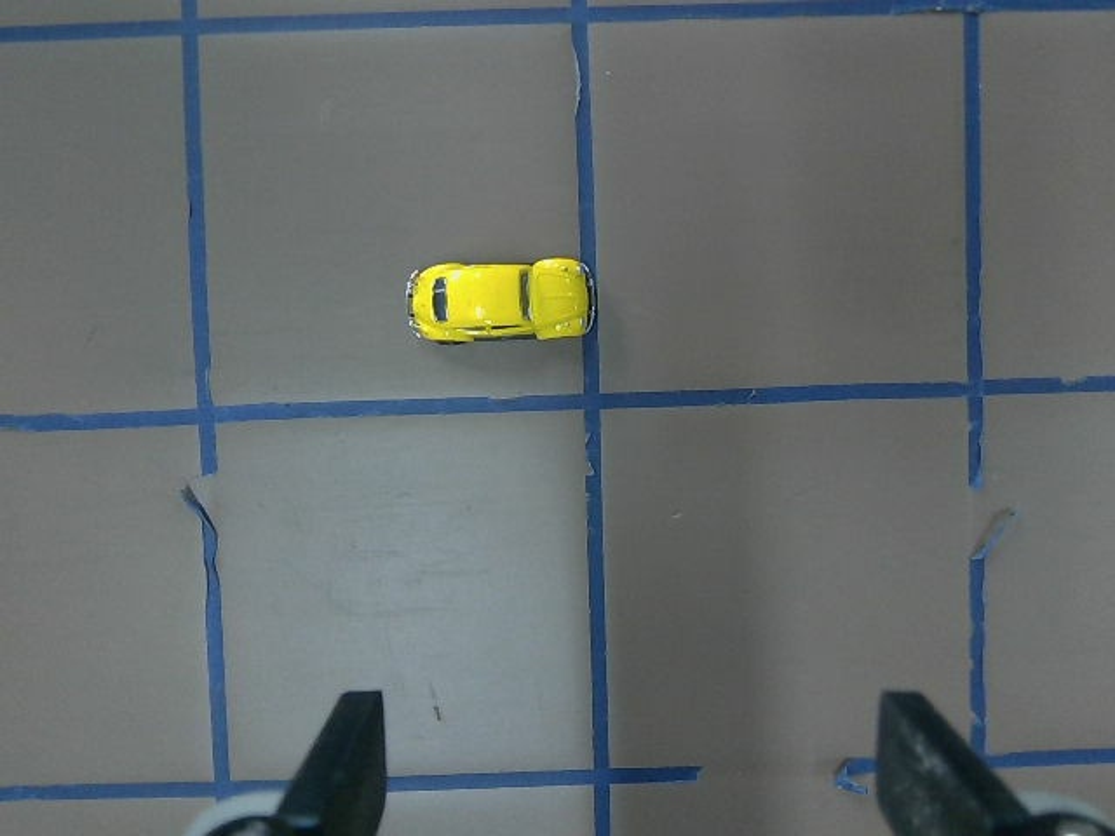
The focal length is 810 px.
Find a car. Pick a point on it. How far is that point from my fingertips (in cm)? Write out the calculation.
Where the fingertips would meet: at (624, 710), depth ≈ 16.0 cm
Car: at (502, 303), depth ≈ 46.4 cm
Ahead = object depth − fingertip depth = 46.4 − 16.0 = 30.4 cm
Right of the fingertips ≈ -4.7 cm
Down from the fingertips ≈ -12.5 cm
Straight-line distance = √(ahead² + right² + down²) = √(30.4² + (-4.7)² + (-12.5)²) = 33.2 cm
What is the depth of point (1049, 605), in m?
0.512
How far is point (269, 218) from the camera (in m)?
0.499
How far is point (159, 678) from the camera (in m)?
0.509
